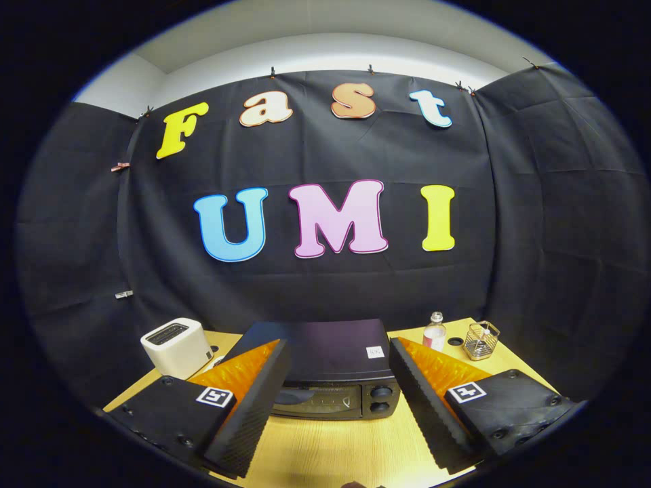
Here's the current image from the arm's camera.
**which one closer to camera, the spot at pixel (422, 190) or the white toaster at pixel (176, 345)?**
The white toaster at pixel (176, 345).

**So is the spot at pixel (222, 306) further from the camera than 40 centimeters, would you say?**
Yes.

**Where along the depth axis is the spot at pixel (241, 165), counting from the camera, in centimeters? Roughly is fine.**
82 centimeters.

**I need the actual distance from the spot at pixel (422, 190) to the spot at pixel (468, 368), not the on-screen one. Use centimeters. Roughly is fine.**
90 centimeters.

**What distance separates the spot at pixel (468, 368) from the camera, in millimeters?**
79 millimeters.

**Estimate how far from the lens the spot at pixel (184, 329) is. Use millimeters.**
519 millimeters.

